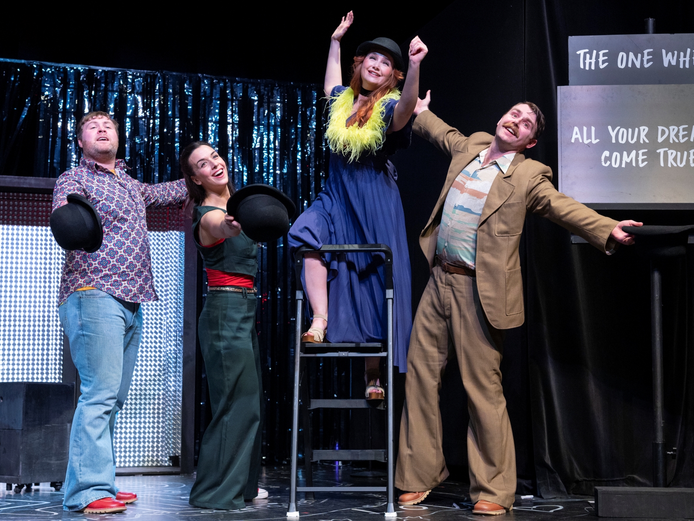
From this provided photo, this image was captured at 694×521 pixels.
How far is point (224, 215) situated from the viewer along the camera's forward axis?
10.3 feet

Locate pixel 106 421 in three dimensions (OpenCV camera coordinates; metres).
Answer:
(-0.97, 0.65, 3.12)

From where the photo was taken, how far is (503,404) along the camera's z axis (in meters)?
3.22

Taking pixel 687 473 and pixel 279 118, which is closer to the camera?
pixel 687 473

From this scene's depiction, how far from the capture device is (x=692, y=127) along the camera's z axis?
3.29m

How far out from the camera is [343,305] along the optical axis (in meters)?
3.28

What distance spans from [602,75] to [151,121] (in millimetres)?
2788

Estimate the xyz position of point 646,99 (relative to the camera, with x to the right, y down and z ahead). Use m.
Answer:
(1.31, -0.70, 3.35)

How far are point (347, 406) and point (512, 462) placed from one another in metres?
0.72

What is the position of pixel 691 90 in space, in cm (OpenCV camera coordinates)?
(149, -73, 331)

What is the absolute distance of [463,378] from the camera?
325 centimetres

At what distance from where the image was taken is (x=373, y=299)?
3.32 metres

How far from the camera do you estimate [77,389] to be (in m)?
4.44

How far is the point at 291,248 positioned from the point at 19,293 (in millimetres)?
2082

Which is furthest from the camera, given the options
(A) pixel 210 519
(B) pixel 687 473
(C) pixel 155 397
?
(C) pixel 155 397

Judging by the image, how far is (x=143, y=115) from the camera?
4.88m

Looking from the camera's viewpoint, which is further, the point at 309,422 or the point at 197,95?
the point at 197,95

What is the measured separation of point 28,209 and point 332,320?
91.2 inches

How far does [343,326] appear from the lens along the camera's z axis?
3.26 meters

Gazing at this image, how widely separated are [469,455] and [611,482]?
929mm

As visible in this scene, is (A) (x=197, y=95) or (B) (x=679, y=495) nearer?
(B) (x=679, y=495)

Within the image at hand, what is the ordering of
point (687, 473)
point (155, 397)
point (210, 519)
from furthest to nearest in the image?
point (155, 397)
point (687, 473)
point (210, 519)

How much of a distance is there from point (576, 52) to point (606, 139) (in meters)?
0.42
